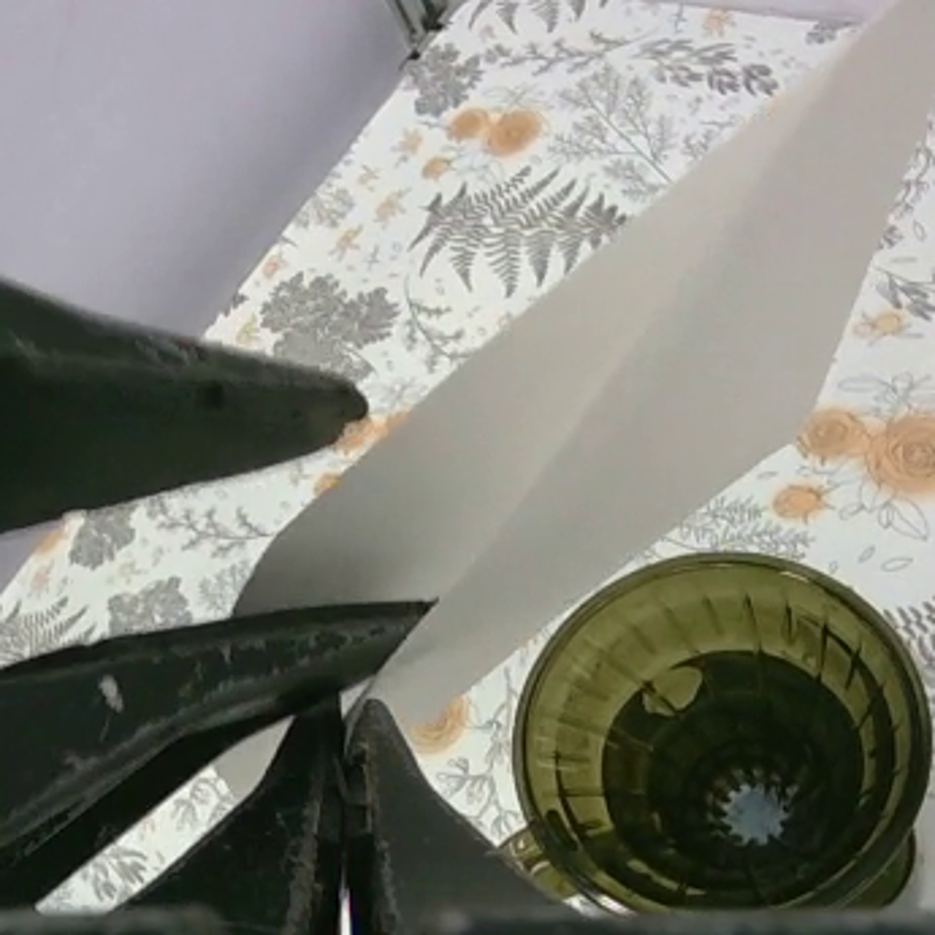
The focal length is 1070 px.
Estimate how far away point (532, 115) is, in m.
0.710
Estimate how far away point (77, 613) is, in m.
0.715
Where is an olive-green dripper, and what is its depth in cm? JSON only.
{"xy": [722, 733], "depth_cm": 33.3}
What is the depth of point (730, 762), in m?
0.339
